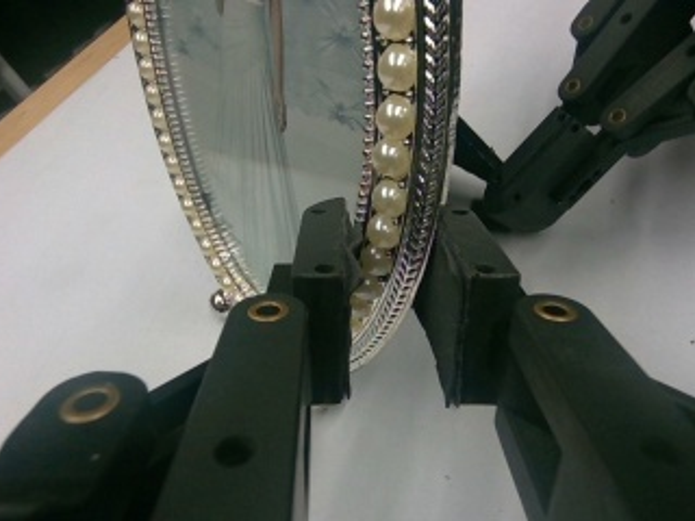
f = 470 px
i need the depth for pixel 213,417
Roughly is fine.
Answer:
6 centimetres
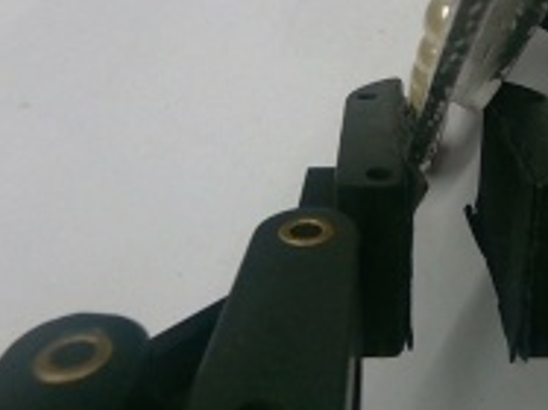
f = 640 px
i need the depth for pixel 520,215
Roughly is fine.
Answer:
8 centimetres
